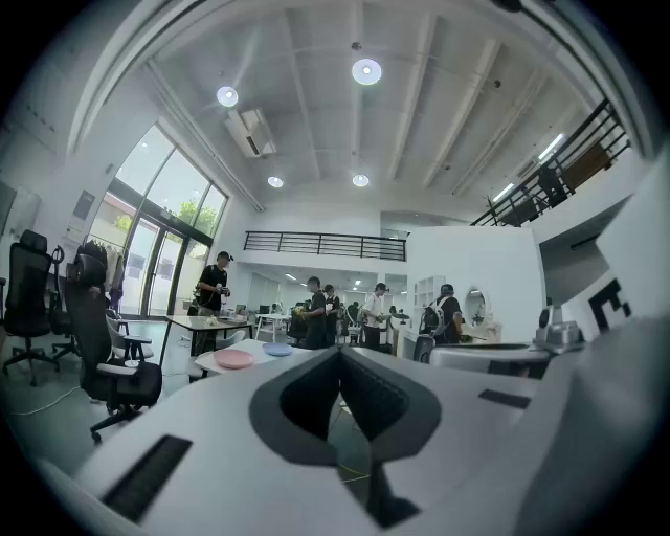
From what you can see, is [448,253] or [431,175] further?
[431,175]

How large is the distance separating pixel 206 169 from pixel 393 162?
5.997 metres

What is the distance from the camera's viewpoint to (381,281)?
4.856m

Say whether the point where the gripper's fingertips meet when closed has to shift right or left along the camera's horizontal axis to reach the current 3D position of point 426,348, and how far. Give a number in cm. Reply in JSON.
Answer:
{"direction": "right", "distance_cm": 116.5}

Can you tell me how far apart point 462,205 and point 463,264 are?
5.010 metres

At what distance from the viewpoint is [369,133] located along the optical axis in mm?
3927

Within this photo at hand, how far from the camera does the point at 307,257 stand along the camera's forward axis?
519.7 cm

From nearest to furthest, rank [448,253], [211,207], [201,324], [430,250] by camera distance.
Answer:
[201,324]
[448,253]
[430,250]
[211,207]

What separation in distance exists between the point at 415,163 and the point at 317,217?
4151 millimetres

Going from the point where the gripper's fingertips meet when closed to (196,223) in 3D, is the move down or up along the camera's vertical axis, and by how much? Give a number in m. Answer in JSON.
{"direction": "up", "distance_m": 1.424}

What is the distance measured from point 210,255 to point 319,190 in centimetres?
459.9

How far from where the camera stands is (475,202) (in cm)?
524.5

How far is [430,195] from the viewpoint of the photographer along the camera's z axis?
17.997 ft

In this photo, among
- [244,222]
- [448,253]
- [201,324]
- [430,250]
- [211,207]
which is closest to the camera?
[201,324]

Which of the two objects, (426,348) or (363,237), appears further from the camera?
(363,237)

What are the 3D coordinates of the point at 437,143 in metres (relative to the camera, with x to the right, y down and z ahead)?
(3.296, -4.110, 3.784)

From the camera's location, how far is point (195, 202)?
11.309 feet

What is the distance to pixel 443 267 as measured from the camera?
9.503ft

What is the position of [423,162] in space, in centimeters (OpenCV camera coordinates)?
(317.7, -389.1, 463.3)

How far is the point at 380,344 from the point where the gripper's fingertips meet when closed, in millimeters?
4256

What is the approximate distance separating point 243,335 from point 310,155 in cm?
562.1

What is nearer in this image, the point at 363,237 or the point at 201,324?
the point at 201,324

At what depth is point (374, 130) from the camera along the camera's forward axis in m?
3.805

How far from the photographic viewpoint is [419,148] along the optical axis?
412.4 cm

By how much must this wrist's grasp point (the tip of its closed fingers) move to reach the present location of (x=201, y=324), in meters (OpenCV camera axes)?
(-1.524, 0.559, 1.305)

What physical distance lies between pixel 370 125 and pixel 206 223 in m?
5.829

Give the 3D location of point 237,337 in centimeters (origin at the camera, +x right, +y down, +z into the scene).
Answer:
(-96.4, 66.4, 132.9)
